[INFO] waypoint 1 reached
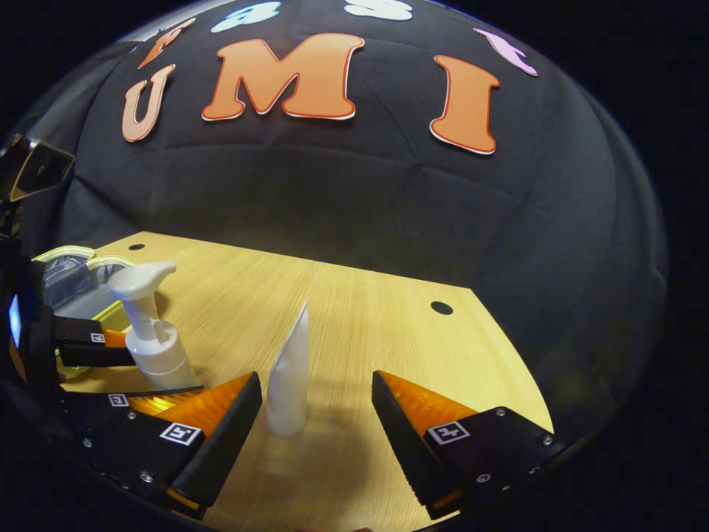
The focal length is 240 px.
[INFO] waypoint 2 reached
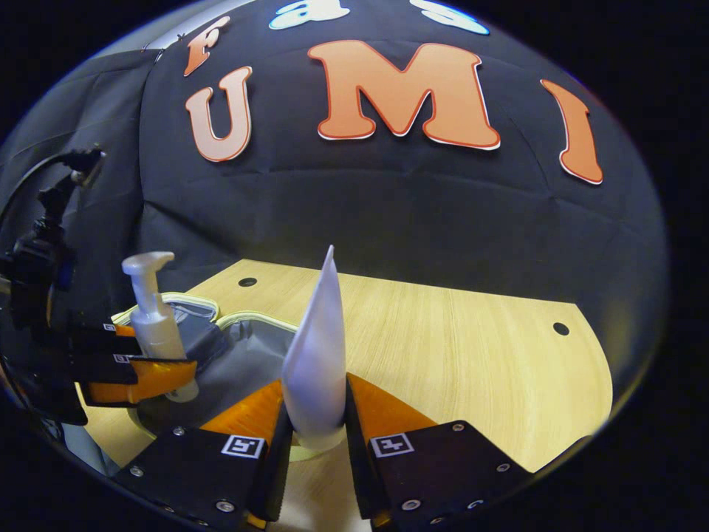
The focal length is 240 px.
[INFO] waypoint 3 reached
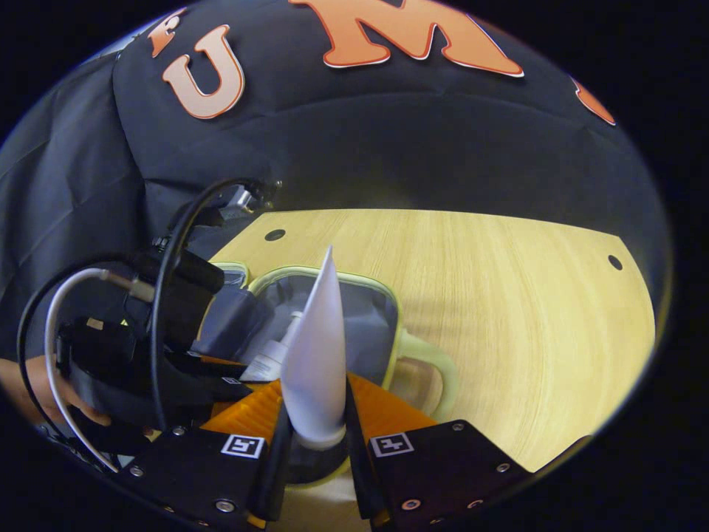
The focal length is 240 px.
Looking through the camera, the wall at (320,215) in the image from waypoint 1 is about 50.8cm away.
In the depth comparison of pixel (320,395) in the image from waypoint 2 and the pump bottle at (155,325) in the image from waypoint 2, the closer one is pixel (320,395) in the image from waypoint 2.
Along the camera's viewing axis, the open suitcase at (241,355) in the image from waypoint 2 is 34.0cm out.
